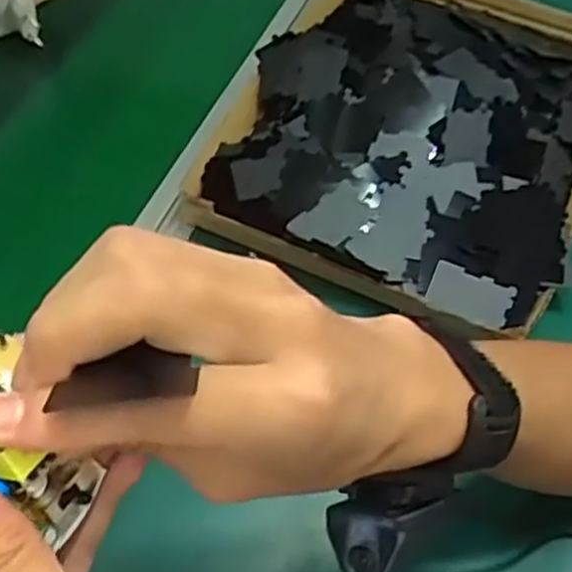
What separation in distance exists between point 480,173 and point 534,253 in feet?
0.23

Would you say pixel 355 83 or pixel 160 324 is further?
pixel 355 83

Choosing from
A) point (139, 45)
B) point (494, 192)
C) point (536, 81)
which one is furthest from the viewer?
point (139, 45)

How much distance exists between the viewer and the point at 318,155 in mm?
562

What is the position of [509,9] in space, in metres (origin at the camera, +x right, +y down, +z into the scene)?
(0.193, -0.238, 0.712)

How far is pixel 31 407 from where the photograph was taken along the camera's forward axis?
185 millimetres

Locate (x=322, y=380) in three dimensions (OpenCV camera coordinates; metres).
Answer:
(0.009, 0.024, 0.201)

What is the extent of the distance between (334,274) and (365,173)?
79mm

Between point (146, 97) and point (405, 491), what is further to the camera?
point (146, 97)

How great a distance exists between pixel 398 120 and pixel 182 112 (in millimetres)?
481

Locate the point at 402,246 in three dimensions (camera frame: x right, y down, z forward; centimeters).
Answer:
(7.7, -2.6, 53.3)

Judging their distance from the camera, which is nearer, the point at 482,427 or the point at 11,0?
the point at 482,427

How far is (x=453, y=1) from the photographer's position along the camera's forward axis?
74.0 centimetres

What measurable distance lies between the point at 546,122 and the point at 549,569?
1.137ft

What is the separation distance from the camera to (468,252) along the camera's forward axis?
53.0 centimetres

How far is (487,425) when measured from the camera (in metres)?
0.28

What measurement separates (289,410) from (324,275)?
33.8cm

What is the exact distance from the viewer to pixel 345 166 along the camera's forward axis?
554 millimetres

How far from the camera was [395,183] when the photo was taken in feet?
1.81

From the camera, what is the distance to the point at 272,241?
0.53 meters

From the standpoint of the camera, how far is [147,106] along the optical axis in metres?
1.00

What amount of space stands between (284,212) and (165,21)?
833mm

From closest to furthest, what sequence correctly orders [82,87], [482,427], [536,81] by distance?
[482,427], [536,81], [82,87]
